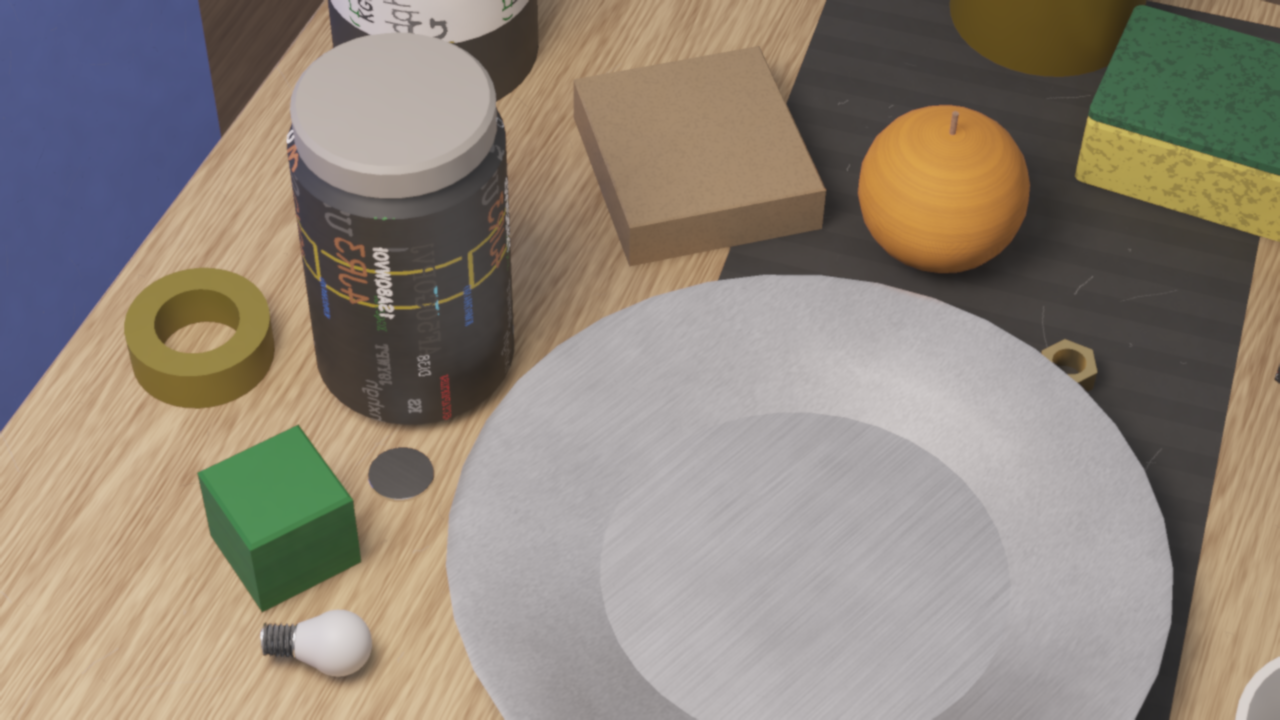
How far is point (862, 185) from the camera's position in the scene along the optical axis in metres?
0.916

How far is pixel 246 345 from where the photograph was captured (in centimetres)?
88.1

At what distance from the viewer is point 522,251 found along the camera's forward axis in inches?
37.00

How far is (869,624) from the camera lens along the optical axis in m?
0.822

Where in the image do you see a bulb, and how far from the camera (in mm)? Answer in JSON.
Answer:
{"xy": [321, 642], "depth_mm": 796}

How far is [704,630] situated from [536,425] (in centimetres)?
10.1

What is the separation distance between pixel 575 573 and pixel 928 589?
0.124m

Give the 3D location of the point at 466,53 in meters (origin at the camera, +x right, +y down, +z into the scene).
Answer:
(-0.060, -0.105, 0.815)

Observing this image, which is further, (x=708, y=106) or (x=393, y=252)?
(x=708, y=106)

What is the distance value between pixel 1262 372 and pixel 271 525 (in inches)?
14.96

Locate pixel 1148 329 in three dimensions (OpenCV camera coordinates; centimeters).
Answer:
(19.7, -1.2, 91.7)

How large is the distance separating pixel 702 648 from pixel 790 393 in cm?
11.7

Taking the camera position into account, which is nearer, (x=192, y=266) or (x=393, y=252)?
(x=393, y=252)

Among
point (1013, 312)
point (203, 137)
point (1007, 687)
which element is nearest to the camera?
point (1007, 687)

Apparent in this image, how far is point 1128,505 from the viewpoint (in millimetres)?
838

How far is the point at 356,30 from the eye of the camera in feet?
3.170

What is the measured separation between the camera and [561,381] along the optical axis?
34.32 inches

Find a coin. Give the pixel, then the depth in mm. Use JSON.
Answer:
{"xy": [401, 474], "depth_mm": 864}

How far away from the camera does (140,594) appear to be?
83.1 centimetres
